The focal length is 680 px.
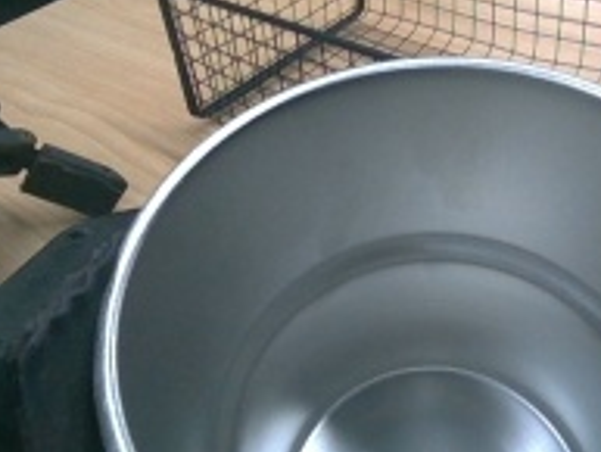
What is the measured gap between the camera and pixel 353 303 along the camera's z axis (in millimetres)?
111

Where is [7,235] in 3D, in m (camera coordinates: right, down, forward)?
(-0.136, 0.004, 0.328)

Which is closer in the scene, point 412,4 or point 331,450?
point 331,450

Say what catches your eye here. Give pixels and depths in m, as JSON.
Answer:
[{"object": "wooden worktop", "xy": [76, 70], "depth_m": 0.439}, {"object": "steel cup", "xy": [456, 335], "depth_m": 0.114}]

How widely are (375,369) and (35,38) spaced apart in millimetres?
439

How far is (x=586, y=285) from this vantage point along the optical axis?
0.096m

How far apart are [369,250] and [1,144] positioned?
0.228 m

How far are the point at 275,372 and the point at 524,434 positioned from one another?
0.041m

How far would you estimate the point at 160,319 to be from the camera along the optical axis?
0.273 ft

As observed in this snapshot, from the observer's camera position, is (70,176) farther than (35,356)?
Yes

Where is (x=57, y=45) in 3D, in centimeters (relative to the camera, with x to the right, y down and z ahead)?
(-16.3, -12.2, 46.8)

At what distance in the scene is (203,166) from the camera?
8.6 cm

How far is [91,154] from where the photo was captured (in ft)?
1.202

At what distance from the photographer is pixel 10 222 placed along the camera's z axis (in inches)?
13.13

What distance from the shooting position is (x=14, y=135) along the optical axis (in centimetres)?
29.6

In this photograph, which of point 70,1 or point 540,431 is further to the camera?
point 70,1

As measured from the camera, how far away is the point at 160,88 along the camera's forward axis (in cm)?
40.9

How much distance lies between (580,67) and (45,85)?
0.321 metres
